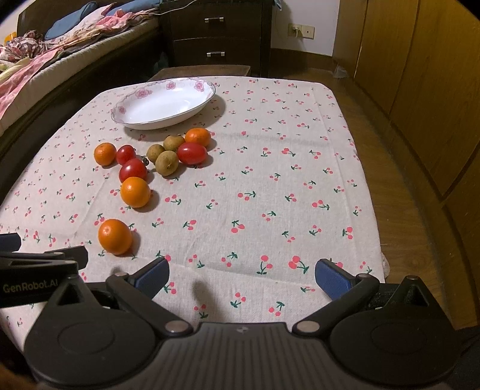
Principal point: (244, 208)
Operator: What is the 3D position of the dark drawer chest relative to the camera, given as x, y, z in inches with axes x right, y up, z backward?
Robot: -4.1, 34.5, -33.5
